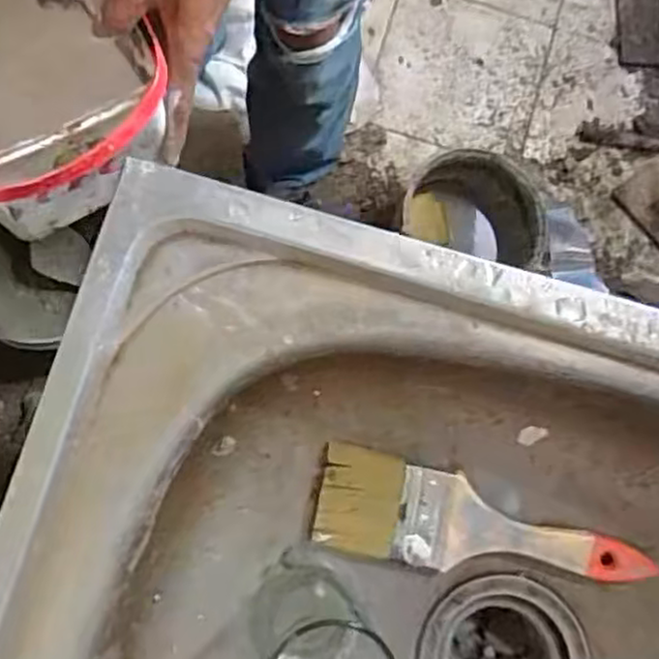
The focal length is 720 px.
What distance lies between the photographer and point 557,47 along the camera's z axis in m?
1.339

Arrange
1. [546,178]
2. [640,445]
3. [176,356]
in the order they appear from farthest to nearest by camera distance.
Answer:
[546,178], [640,445], [176,356]

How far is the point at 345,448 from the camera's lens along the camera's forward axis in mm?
471

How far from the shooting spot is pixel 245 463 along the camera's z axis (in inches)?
17.98

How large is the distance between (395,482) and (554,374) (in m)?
0.135

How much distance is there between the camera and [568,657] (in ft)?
1.617

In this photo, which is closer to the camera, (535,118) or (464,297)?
(464,297)

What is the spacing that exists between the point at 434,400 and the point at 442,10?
109.1cm

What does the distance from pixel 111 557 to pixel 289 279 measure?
0.523ft

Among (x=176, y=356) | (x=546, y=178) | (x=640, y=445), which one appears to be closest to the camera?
(x=176, y=356)

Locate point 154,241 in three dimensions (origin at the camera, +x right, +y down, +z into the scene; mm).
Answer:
(-89, -45, 358)

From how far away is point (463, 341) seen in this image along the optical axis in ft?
1.226

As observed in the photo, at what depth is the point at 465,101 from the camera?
4.304 ft

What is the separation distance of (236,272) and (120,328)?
0.210 feet

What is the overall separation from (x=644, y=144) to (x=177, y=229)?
1.195 meters

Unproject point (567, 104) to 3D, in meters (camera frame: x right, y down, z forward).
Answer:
(0.444, -0.420, 1.329)

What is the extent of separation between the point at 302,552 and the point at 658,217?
43.33 inches

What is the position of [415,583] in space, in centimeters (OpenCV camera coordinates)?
(5.2, 15.6, 47.4)

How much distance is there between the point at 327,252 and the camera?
0.365 metres

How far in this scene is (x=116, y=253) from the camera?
0.352 meters

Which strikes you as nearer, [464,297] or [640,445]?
[464,297]

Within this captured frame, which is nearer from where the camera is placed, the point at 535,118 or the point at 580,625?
the point at 580,625

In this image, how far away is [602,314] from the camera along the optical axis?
0.368 metres
